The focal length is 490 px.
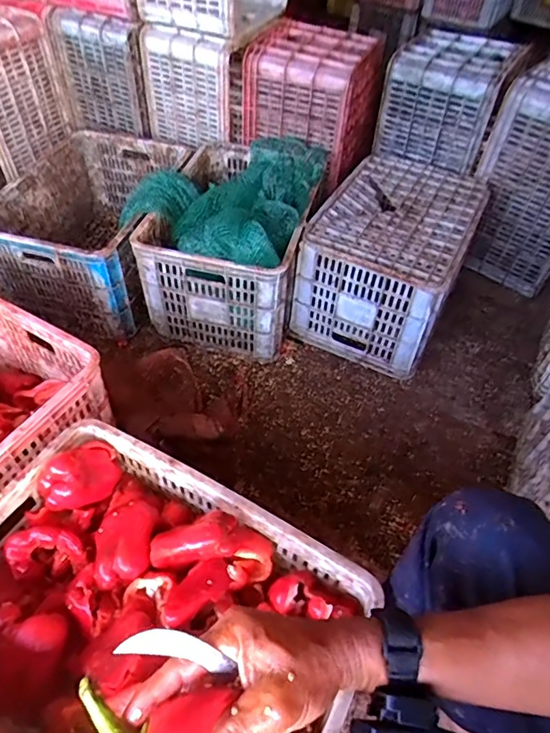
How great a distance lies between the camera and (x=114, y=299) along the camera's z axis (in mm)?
1149

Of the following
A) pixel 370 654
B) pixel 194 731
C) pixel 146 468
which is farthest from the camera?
pixel 146 468

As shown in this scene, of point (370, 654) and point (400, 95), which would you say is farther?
point (400, 95)

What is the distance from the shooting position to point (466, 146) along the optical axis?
1.292 m

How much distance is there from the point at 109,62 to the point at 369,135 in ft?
2.575

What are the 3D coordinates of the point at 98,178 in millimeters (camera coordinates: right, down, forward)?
(-549, -585, 1521)

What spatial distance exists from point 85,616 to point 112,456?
0.728 ft

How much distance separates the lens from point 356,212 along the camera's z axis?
122.2 centimetres

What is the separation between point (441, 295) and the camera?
101.9cm

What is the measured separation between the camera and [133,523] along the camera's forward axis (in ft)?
2.223

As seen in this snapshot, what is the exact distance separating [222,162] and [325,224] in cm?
45.6

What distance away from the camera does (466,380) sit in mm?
1218

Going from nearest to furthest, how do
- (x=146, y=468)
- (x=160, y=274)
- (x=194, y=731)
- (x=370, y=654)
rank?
(x=194, y=731)
(x=370, y=654)
(x=146, y=468)
(x=160, y=274)

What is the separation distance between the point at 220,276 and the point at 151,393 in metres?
0.308

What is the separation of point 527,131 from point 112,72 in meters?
1.160

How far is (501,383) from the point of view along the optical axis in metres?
1.211

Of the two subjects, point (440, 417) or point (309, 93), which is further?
point (309, 93)

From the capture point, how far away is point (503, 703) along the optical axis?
34.9cm

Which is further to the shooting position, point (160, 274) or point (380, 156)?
point (380, 156)

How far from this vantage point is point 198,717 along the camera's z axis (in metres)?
0.295

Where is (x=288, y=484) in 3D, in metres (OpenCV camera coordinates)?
(0.028, 0.244, 1.014)

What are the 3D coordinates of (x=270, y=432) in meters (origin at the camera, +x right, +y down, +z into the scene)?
(-0.010, 0.147, 1.088)

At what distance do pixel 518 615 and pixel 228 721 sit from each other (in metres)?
0.221
